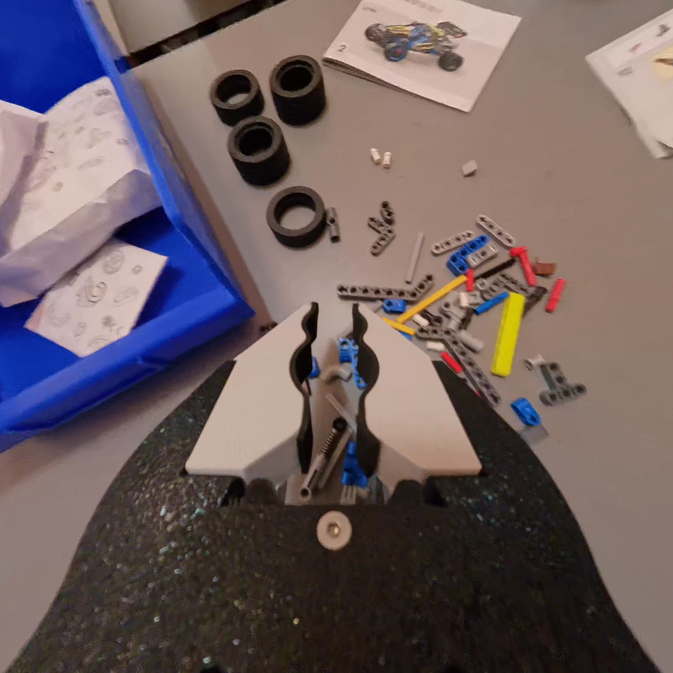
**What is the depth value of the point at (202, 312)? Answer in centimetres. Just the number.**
15.1

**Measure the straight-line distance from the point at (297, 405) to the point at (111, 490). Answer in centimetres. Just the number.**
4.5

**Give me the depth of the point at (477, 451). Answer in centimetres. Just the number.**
6.8

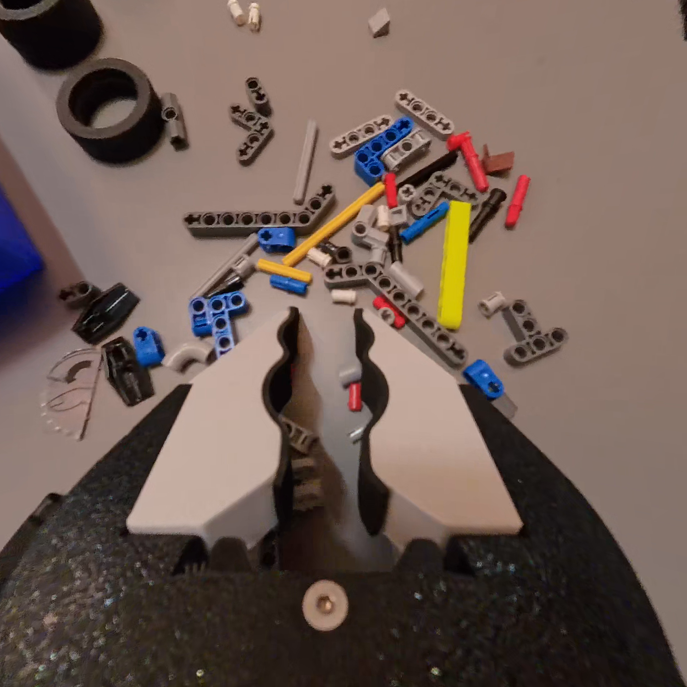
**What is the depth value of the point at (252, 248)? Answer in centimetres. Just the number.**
15.8

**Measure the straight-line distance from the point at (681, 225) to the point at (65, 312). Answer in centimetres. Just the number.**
26.6

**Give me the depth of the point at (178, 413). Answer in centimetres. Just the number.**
8.4

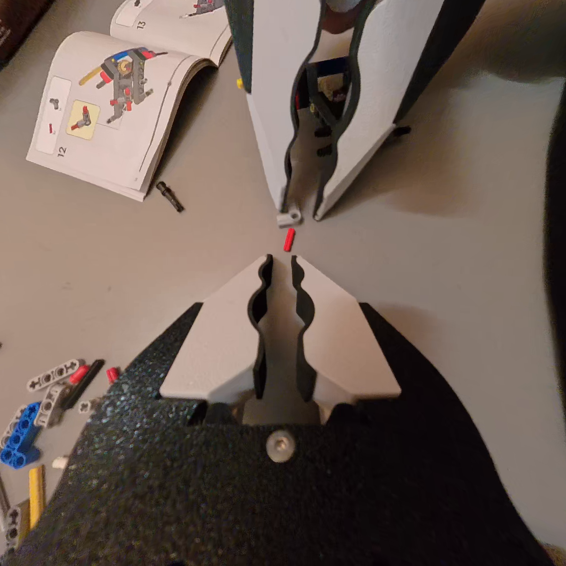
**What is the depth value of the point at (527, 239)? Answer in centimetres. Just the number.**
15.2

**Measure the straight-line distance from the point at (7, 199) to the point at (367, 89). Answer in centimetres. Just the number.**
25.0

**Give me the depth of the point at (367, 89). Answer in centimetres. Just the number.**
10.2

